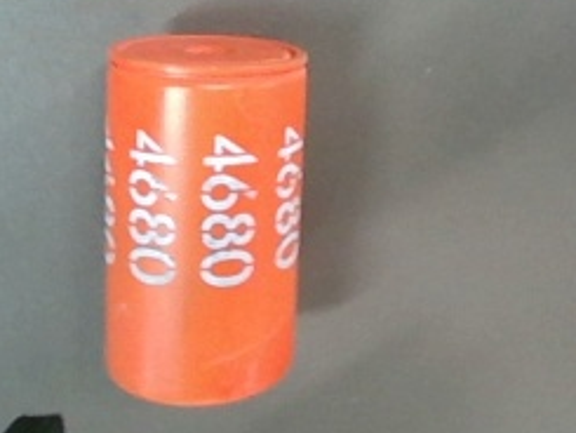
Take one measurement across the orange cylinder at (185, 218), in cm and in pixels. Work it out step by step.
Physical size ≈ 4.5 cm
Edge pixels: (105, 216), (300, 223)
Size in pixels = √((300 − 105)² + (223 − 216)²) = 195 px
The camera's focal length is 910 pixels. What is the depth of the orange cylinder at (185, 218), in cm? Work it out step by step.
Distance from the camera = focal length × physical size ÷ size in pixels = 910 × 4.5 ÷ 195 = 21.0 cm
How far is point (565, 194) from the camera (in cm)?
24.9
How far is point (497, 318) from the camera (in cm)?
25.5
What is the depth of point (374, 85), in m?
0.239
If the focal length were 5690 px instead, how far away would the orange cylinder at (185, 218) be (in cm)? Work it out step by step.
Distance from the camera = focal length × physical size ÷ size in pixels = 5690 × 4.5 ÷ 195 = 131.3 cm
